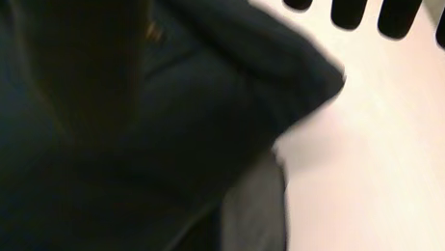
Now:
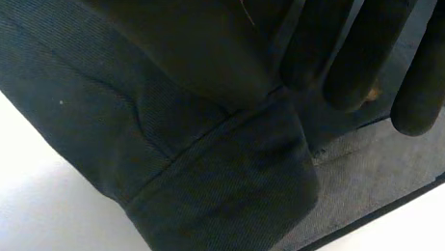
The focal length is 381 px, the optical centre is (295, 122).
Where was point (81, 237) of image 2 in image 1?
out of view
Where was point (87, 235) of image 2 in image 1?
out of view
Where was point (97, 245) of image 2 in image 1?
out of view
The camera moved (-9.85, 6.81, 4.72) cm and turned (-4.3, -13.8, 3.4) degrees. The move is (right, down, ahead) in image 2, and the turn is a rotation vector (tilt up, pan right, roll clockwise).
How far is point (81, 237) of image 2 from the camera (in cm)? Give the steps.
In image 1: out of view, so can't triangulate
Depth by eye: about 13.8 cm
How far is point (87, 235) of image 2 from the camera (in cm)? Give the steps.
In image 1: out of view, so can't triangulate
Depth by eye: about 13.9 cm
